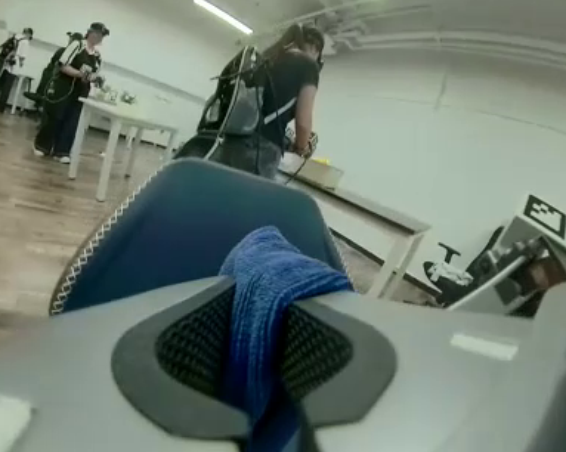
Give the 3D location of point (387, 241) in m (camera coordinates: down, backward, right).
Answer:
(0.242, -2.943, 1.379)

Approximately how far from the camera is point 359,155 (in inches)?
124.63

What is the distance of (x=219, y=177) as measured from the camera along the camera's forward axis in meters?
0.30

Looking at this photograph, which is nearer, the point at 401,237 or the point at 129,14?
the point at 401,237

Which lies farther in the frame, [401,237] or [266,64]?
[401,237]

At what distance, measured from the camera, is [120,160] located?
8.576 feet

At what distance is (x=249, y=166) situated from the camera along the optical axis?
920 mm

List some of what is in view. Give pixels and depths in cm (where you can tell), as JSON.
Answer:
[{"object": "cloth", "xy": [275, 282]}, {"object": "chair", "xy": [170, 229], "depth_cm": 26.4}]

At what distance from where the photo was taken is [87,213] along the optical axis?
127.8 centimetres

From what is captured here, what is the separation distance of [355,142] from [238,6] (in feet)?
11.66

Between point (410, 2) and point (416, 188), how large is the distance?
250.5 cm

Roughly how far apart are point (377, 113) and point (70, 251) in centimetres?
374.4

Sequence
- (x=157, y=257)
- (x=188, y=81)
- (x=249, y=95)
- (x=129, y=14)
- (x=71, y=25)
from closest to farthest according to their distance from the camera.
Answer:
(x=157, y=257) < (x=249, y=95) < (x=71, y=25) < (x=129, y=14) < (x=188, y=81)

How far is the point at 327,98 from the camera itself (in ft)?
11.43

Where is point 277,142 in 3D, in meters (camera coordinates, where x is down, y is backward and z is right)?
(-0.379, -0.969, -0.021)

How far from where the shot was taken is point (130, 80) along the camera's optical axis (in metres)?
3.30

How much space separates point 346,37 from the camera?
2578 millimetres

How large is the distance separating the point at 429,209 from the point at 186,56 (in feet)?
17.71
